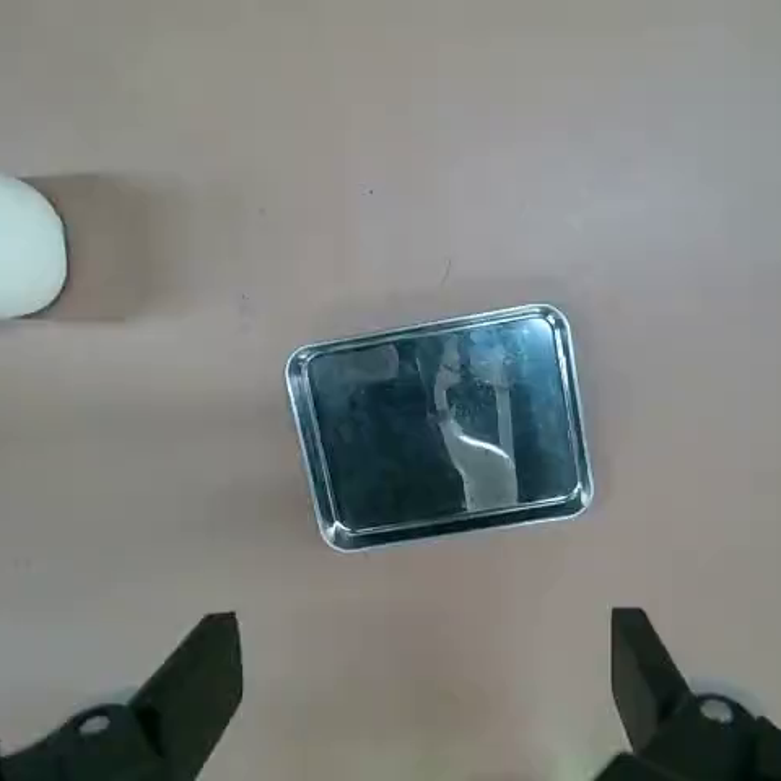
**Is the closest approach of the TCP's axis to the metal tray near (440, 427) within 0.022 metres? Write 1 for yes and 0 for no.**
0

**How much does the wrist need to advance for the fingertips to be even with the metal tray? No need to be exact.**
0.44 metres

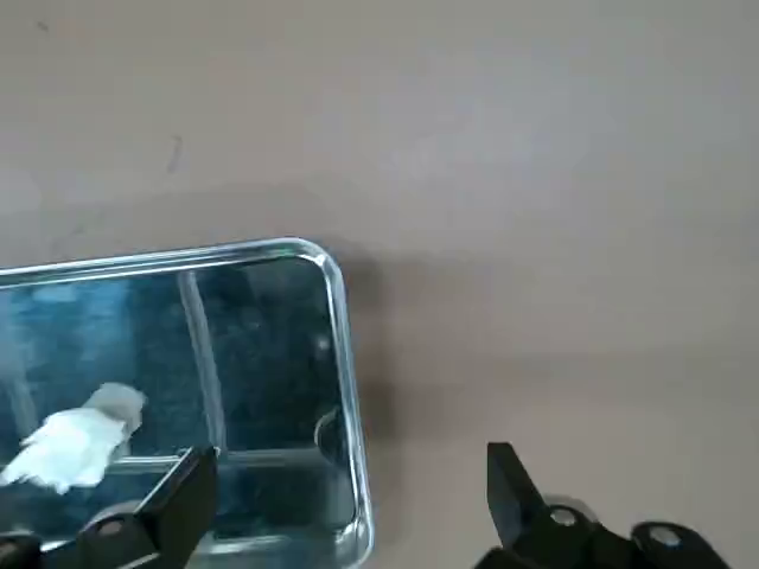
**Is the closest approach of the TCP's axis to the metal tray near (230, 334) within 0.05 metres? Write 1 for yes and 0 for no.**
0

**How much does the wrist need to advance for the fingertips to be even with the metal tray? No need to be exact.**
0.11 metres

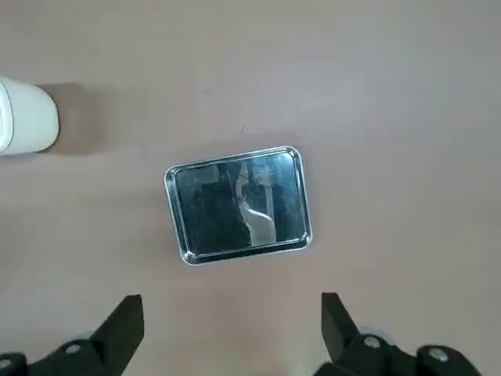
**How much does the wrist need to advance for the fingertips to be even with the metal tray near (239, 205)? No need to be exact.**
0.44 metres

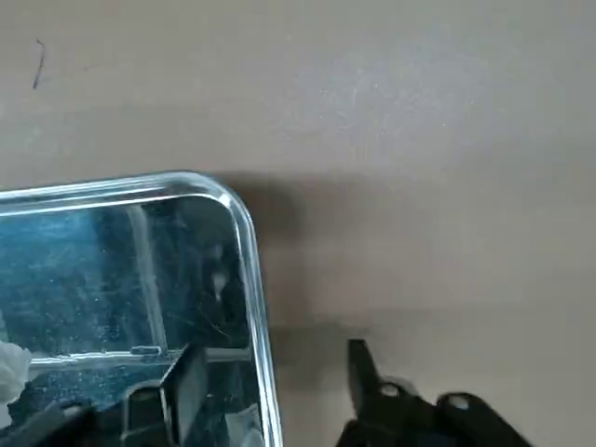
**How much does the wrist need to advance for the fingertips to be even with the metal tray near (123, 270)? No need to be exact.**
0.01 metres

